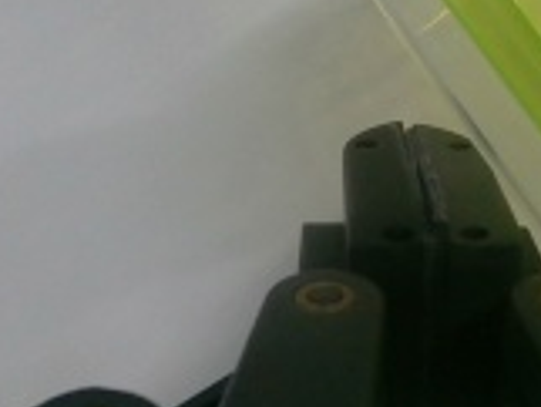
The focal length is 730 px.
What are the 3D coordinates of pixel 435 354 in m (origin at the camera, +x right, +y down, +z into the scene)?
(0.020, 0.018, 0.085)

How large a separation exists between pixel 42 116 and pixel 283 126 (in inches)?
1.67

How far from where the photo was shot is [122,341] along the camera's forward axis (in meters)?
0.132

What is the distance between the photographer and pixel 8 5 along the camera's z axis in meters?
0.134

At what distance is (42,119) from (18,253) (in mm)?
24

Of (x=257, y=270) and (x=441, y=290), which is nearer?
(x=441, y=290)

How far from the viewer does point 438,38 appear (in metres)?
0.135

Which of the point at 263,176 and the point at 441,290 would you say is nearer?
the point at 441,290

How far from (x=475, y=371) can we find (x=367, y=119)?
62mm

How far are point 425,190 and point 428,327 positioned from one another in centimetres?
2.0

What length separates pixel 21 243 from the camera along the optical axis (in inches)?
5.22

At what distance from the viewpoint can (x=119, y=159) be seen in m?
0.133

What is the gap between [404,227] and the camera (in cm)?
8.6

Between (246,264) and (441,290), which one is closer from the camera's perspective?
(441,290)

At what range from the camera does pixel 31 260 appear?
0.132 metres

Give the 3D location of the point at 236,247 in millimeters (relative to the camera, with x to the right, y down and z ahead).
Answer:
(-6, 8, 132)

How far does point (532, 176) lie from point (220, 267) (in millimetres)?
64

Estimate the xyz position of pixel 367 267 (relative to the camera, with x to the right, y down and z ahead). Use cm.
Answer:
(1.2, 0.7, 8.4)

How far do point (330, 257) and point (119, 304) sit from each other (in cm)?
5.5

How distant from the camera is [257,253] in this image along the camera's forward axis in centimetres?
13.2

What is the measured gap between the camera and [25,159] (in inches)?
5.24
